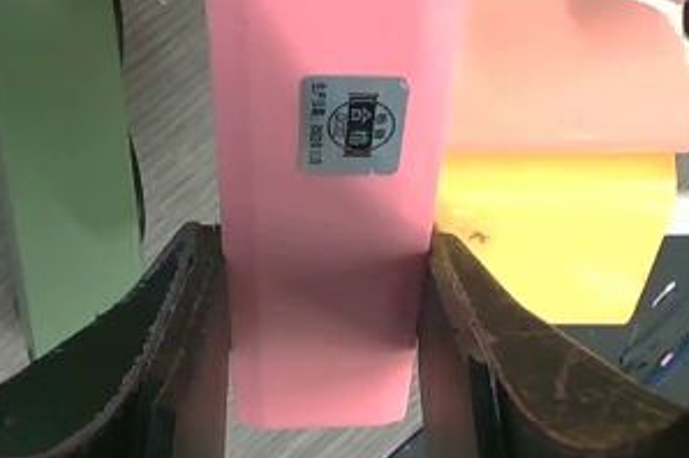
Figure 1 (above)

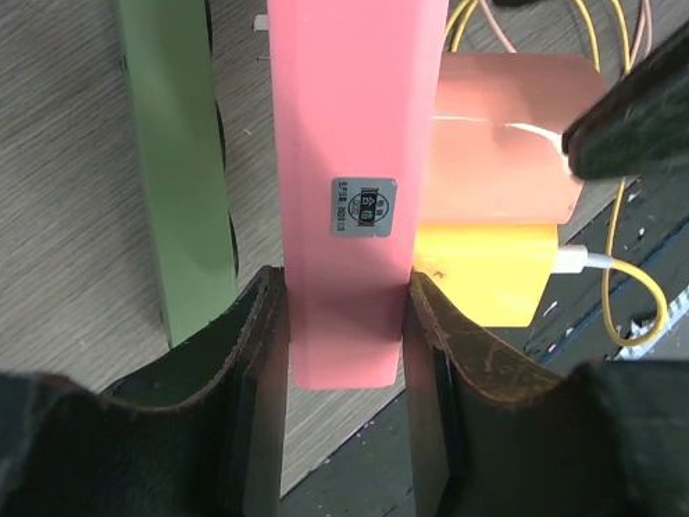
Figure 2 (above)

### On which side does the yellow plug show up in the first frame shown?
right

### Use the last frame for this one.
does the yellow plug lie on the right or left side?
right

